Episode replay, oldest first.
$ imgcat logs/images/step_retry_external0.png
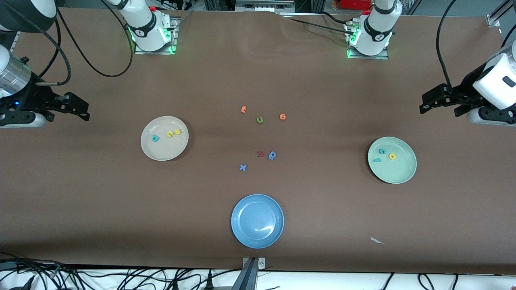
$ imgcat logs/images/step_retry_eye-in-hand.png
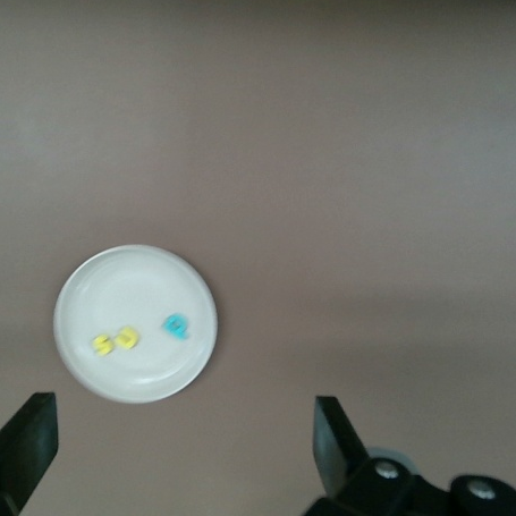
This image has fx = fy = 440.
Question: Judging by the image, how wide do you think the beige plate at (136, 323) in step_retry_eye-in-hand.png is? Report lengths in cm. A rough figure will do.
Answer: Around 20 cm, I'd say.

